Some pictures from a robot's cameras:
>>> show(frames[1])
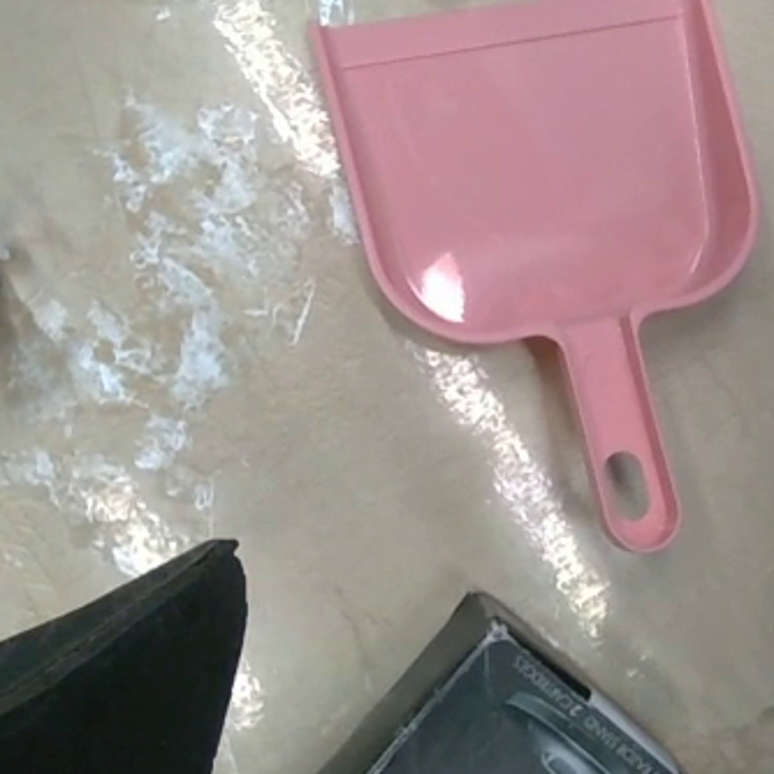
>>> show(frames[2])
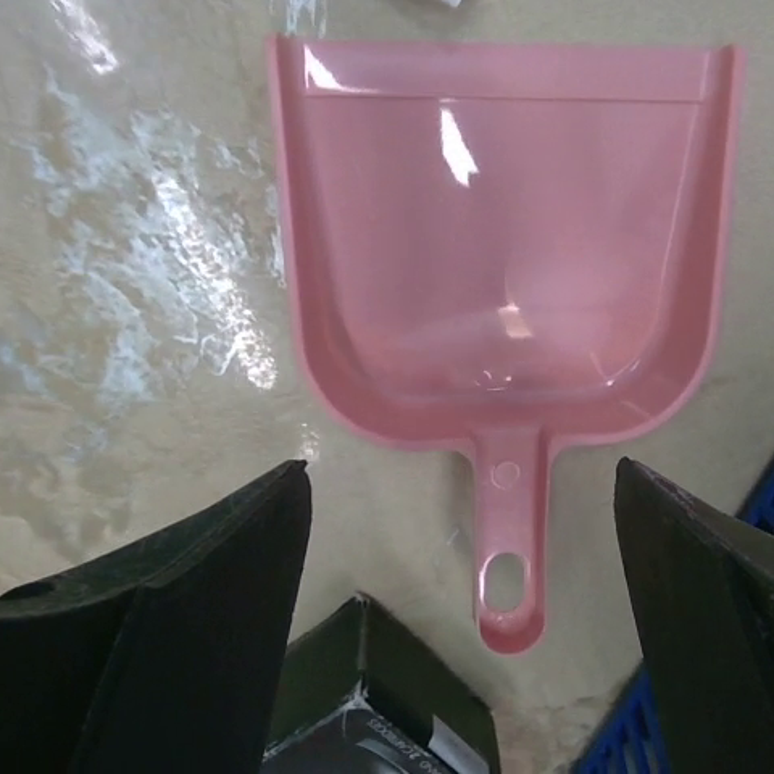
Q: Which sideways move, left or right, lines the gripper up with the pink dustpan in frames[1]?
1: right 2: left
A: 1
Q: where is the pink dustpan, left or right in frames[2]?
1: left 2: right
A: 2
